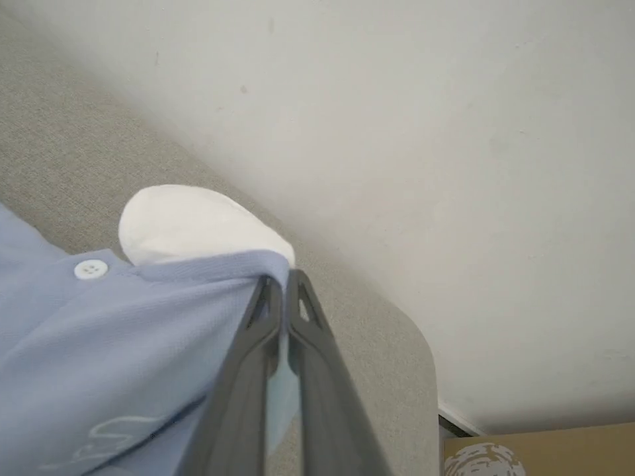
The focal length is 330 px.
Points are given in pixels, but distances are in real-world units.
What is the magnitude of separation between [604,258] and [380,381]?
357 millimetres

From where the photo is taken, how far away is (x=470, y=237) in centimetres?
49.8

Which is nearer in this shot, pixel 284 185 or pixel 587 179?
pixel 587 179

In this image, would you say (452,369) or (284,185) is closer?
(284,185)

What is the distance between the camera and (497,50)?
1.111 ft

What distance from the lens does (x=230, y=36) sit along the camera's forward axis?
389 mm

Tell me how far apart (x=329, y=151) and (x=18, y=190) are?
13.84 inches

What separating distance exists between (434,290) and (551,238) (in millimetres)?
193

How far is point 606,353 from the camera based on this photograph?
58.0 cm

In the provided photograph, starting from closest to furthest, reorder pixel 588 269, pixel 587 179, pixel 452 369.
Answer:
pixel 587 179 → pixel 588 269 → pixel 452 369

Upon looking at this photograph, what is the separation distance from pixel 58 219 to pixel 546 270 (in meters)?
0.600

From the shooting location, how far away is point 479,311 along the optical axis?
59.4 cm

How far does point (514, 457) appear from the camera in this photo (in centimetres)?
70.6

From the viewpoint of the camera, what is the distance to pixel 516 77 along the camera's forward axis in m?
0.351

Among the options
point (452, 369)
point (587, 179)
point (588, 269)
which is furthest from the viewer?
point (452, 369)

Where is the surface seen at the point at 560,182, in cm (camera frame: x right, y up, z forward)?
(29.1, 6.7, 41.3)

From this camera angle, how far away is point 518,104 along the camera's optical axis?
36.8 centimetres

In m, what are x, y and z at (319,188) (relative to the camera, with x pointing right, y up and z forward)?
(0.002, 0.076, 0.509)

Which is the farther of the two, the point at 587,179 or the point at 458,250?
the point at 458,250

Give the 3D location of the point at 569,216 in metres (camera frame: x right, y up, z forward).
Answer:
(0.320, 0.027, 0.437)

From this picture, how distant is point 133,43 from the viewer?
0.422 metres

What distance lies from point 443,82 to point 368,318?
28.5cm

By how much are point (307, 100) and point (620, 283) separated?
50.5 centimetres
